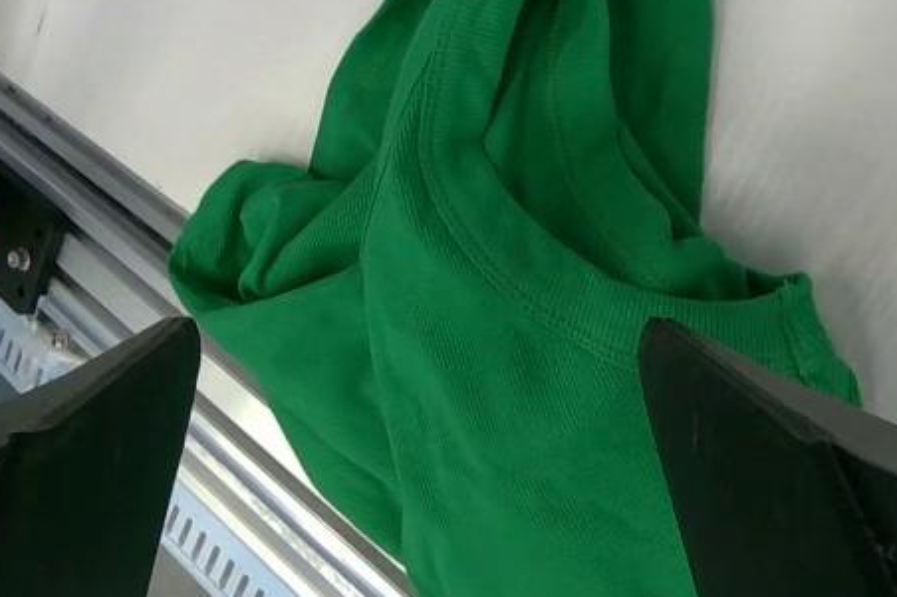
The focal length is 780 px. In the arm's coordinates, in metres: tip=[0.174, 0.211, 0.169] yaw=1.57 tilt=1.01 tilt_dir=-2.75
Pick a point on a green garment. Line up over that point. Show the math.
Green garment: pixel (439, 294)
Going straight down, the gripper lands at: (587, 307)
Gap right in the picture: about -0.047 m
Gap up in the picture: about 0.003 m
Picture right, in the arm's axes = (cos(yaw), sin(yaw)) = (cos(1.57), sin(1.57)) = (0.001, 1.000)
Picture up, in the arm's axes = (-sin(yaw), cos(yaw)) = (-1.000, 0.001)
Move = gap right * picture right + gap up * picture up = -0.047 * (0.001, 1.000) + 0.003 * (-1.000, 0.001) = (-0.003, -0.047) m
Target = tip + move = (0.174, 0.211) + (-0.003, -0.047) = (0.171, 0.164) m
Distance to move = sqrt((-0.003)^2 + (-0.047)^2) = 0.047 m
Lined up before moving (within 0.02 m)? 0.047 >= 0.02, so no
